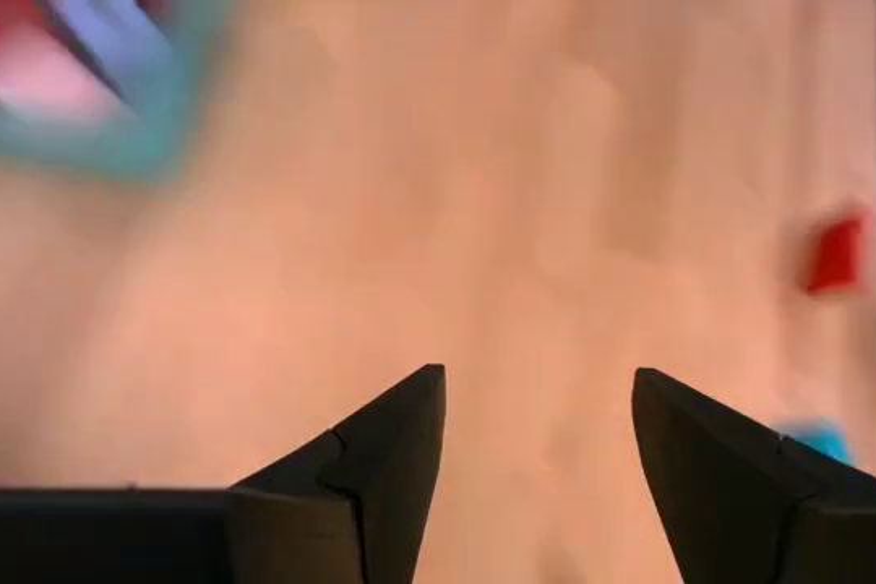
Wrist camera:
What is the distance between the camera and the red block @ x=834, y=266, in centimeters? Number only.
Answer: 35.4
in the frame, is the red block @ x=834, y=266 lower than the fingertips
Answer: no
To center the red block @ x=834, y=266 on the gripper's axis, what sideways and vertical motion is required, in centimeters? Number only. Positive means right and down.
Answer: (22.4, 4.6)
